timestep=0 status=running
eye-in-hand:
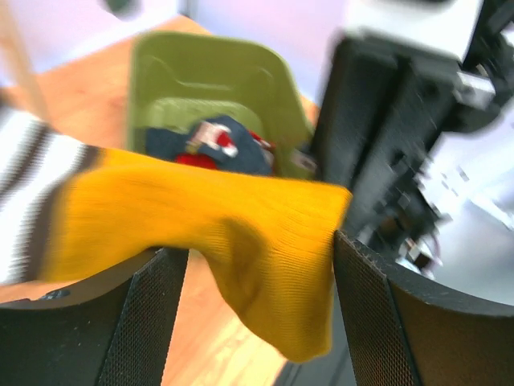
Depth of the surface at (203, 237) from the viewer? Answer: Around 4.8 inches.
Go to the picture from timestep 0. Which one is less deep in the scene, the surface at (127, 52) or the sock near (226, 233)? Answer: The sock near (226, 233).
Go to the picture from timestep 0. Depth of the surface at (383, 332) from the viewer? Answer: Around 3.5 inches.
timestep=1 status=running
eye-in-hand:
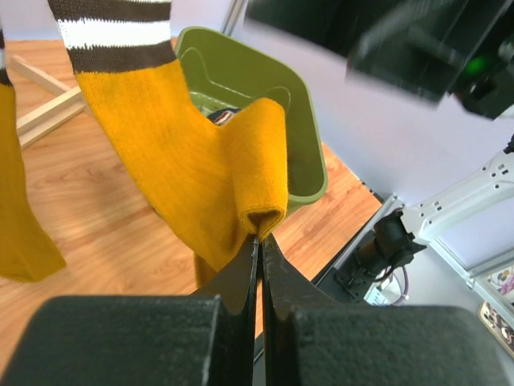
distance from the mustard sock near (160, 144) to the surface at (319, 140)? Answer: Around 17.1 inches.
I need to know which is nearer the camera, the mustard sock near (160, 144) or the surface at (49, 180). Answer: The mustard sock near (160, 144).
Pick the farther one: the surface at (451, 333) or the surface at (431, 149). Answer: The surface at (431, 149).
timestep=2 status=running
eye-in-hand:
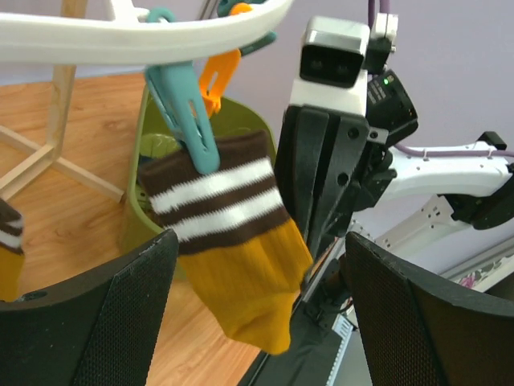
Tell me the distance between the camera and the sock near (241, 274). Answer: Around 7.5 inches.
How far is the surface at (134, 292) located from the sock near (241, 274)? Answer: Around 3.8 inches.
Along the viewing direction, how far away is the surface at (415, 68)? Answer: Around 28.0 inches.
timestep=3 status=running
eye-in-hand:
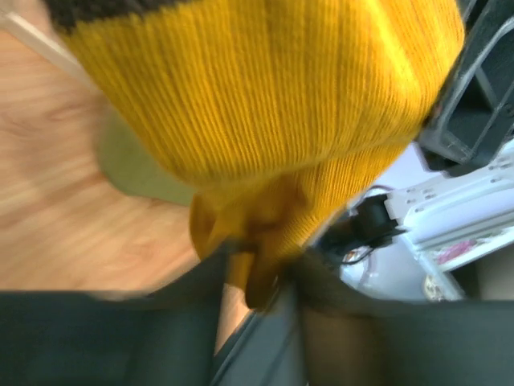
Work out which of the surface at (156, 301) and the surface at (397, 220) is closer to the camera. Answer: The surface at (156, 301).
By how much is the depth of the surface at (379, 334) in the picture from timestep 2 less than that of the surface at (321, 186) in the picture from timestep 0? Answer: 1.8 inches.
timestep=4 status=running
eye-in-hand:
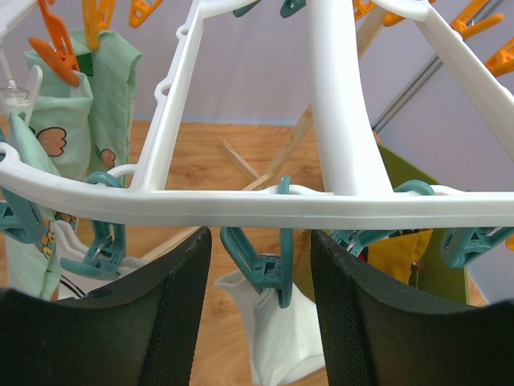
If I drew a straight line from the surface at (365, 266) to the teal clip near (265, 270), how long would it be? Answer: Around 2.3 inches.
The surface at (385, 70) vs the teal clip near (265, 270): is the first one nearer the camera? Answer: No.
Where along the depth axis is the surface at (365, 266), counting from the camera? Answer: Around 3.9 inches.
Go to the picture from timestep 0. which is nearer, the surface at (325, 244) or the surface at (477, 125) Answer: The surface at (325, 244).
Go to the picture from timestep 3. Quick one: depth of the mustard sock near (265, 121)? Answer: Around 2.9 inches.
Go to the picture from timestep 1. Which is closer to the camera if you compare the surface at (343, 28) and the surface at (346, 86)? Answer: The surface at (343, 28).
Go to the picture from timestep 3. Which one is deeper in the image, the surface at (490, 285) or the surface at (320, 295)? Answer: The surface at (490, 285).
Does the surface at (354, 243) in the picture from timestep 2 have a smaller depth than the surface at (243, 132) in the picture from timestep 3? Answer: No.
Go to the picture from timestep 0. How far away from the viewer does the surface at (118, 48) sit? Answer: Around 29.0 inches.
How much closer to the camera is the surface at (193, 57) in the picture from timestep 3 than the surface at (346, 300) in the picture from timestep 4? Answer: 1.0 inches.
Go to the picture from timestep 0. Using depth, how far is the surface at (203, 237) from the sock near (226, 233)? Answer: Around 0.4 inches.
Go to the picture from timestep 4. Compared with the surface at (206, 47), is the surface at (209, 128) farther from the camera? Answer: Yes.
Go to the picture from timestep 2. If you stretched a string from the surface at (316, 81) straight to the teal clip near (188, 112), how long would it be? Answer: Around 4.9 inches.
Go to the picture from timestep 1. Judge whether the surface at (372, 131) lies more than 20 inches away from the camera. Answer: Yes.
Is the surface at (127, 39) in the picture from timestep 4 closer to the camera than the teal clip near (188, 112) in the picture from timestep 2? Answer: No.
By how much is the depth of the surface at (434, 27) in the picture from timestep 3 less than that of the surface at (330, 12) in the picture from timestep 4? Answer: 4.2 inches.
